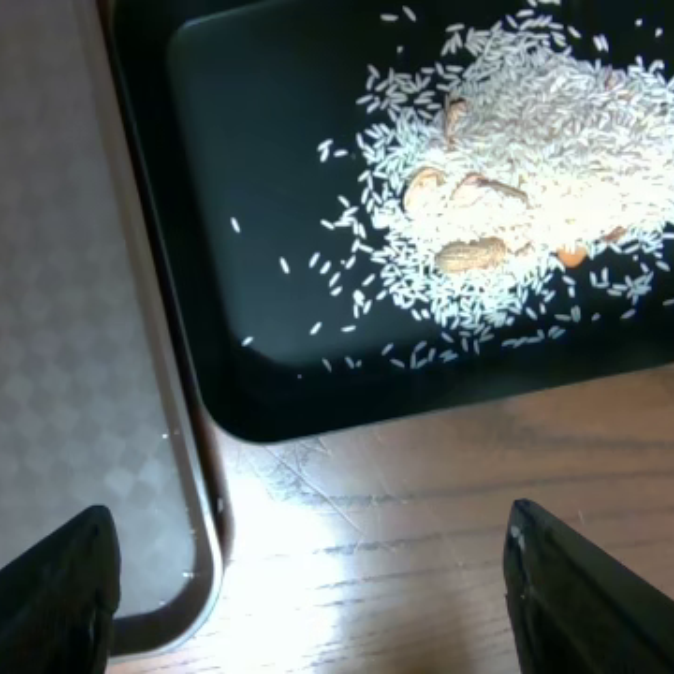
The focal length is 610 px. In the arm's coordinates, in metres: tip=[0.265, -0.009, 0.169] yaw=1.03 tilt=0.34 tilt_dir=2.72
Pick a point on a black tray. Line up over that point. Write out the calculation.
Black tray: at (240, 73)
Going straight down, the gripper lands at: (317, 374)
Error right in the image ≈ -0.033 m
Error up in the image ≈ 0.129 m
Image right, in the arm's axes = (cos(yaw), sin(yaw)) = (cos(1.03), sin(1.03)) = (0.515, 0.857)
Image up, in the arm's axes = (-sin(yaw), cos(yaw)) = (-0.857, 0.515)
Move = error right × image right + error up × image up = -0.033 × (0.515, 0.857) + 0.129 × (-0.857, 0.515) = (-0.128, 0.038) m
Goal = tip + move = (0.265, -0.009) + (-0.128, 0.038) = (0.137, 0.029) m
Length of the move = √((-0.128)² + 0.038²) = 0.134 m
Already lined up (within 0.02 m)? 0.134 ≥ 0.02, so no
